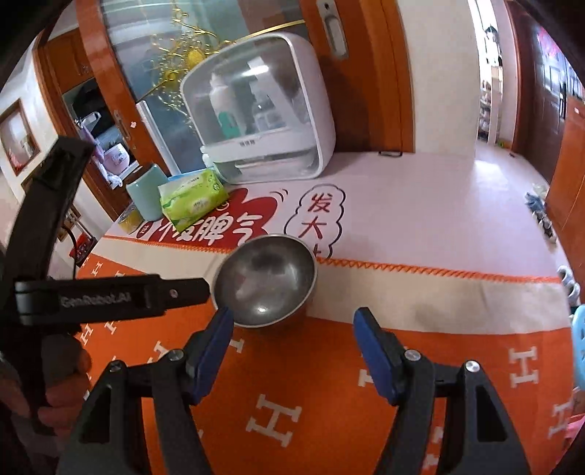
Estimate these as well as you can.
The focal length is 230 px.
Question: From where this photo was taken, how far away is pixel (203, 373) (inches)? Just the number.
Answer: 2.9

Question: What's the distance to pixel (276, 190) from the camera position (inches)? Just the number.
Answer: 16.6

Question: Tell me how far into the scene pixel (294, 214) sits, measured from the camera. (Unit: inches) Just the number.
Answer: 14.0

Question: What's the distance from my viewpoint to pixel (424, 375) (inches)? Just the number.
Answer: 2.5

